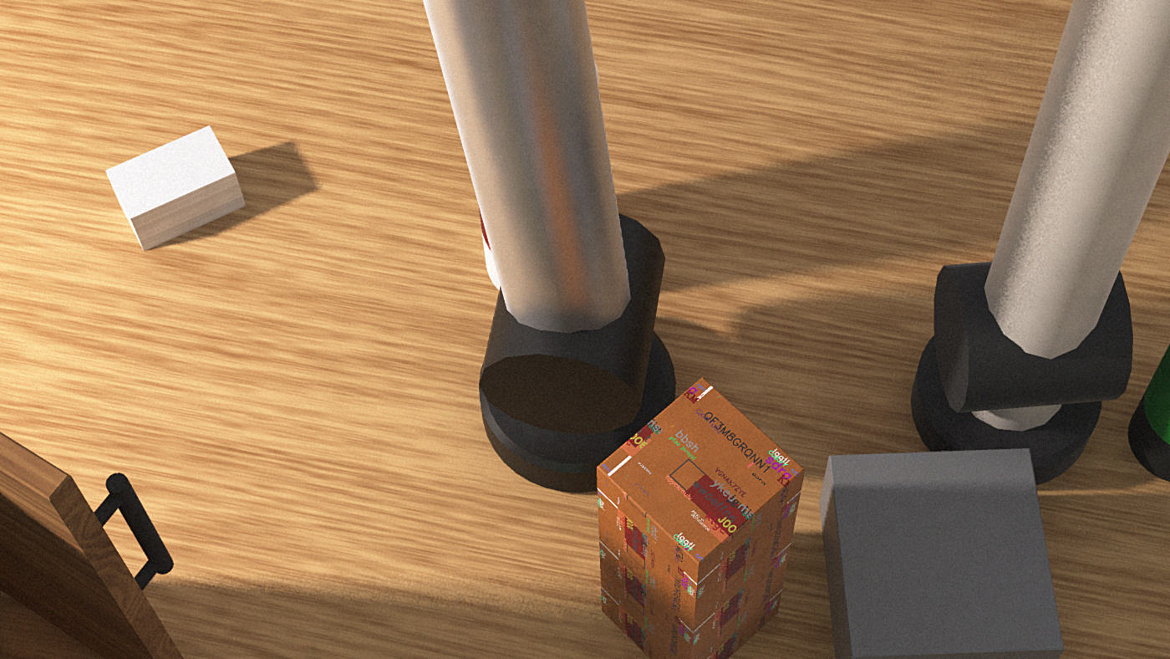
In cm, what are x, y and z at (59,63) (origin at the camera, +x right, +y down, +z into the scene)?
(-36.7, -18.5, 126.5)

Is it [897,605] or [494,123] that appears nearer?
[494,123]

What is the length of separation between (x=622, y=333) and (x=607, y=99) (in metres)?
0.30

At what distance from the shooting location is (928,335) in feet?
3.74

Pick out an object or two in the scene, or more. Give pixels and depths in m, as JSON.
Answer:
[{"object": "box", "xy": [938, 557], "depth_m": 0.996}]

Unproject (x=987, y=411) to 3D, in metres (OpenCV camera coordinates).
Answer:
(0.235, 0.048, 1.059)

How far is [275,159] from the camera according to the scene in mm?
1220

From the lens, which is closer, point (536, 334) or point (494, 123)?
point (494, 123)

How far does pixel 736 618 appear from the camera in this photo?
985 millimetres

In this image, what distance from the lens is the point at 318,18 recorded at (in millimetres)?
1280

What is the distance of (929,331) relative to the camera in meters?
1.14

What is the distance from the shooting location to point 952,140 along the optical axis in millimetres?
1215

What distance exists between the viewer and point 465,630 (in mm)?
1048

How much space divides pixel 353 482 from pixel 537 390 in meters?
0.16

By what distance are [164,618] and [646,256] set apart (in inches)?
13.85

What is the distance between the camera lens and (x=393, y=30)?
1.27 meters

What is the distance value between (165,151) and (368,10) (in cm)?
19.4

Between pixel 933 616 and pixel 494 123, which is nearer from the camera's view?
pixel 494 123
